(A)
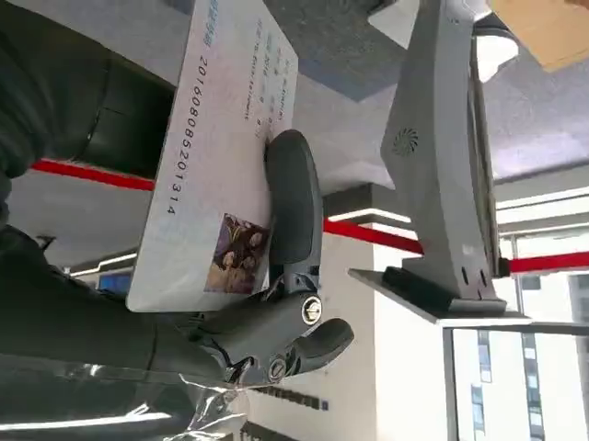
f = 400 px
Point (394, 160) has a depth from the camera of four feet.
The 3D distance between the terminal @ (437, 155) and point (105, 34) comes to four feet.
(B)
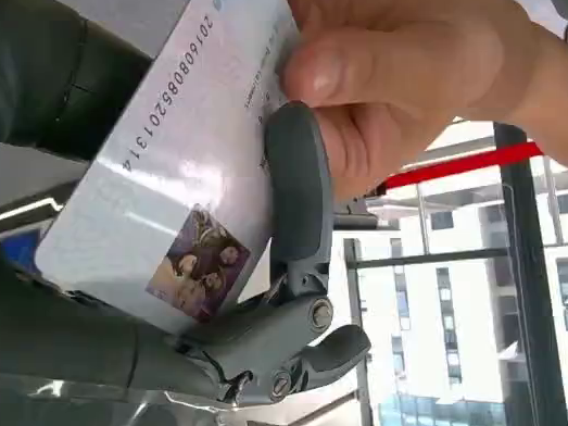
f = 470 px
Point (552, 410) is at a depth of ten feet.
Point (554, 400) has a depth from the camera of ten feet.
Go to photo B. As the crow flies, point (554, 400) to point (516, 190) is five feet.
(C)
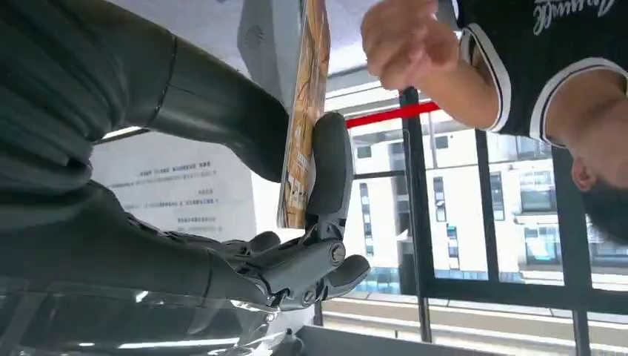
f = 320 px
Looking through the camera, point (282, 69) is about four feet away.
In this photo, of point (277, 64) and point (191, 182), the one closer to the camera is point (277, 64).
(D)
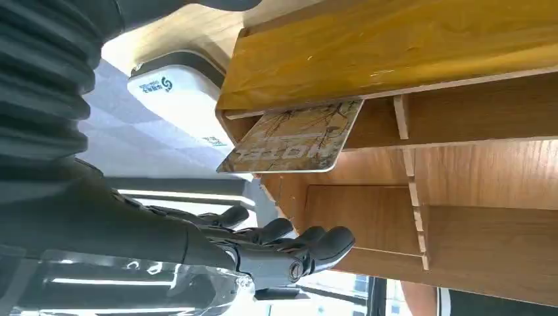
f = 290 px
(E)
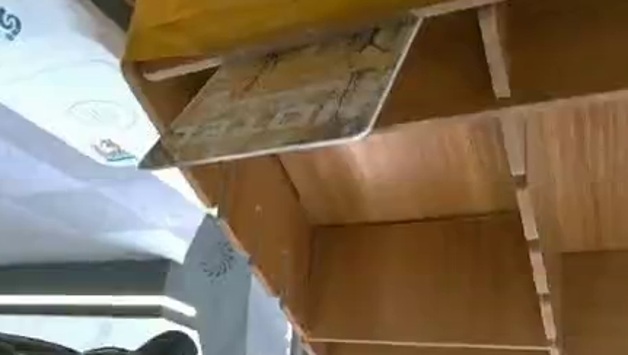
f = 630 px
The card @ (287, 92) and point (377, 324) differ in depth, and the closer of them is the card @ (287, 92).
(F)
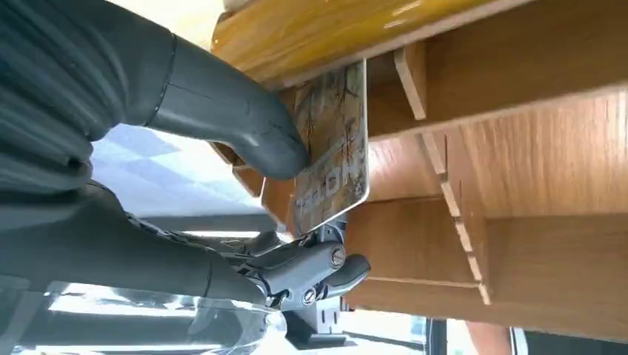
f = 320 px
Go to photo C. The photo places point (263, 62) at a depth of four feet.
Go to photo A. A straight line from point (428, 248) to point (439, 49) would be two feet long.
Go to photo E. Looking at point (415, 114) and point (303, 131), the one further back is point (415, 114).
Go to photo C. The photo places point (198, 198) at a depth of twelve feet.
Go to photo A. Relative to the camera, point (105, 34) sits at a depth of five feet.
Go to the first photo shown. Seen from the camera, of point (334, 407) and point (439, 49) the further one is point (334, 407).
